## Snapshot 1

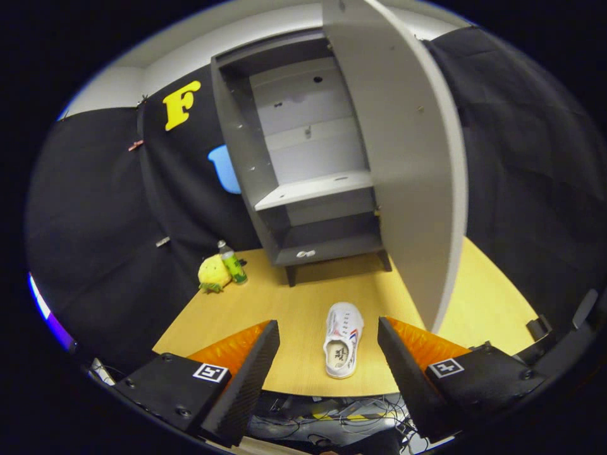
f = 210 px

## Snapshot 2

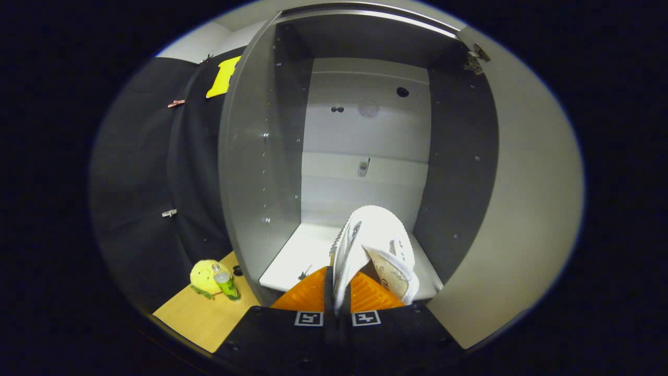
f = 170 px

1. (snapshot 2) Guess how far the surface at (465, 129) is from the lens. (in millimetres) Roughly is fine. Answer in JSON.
{"answer_mm": 231}
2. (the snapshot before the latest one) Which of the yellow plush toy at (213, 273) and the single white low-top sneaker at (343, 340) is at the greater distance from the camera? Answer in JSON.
{"answer": "yellow plush toy"}
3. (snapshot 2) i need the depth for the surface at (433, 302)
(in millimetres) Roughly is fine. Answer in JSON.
{"answer_mm": 239}
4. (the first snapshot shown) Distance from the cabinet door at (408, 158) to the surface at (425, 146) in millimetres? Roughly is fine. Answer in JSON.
{"answer_mm": 58}
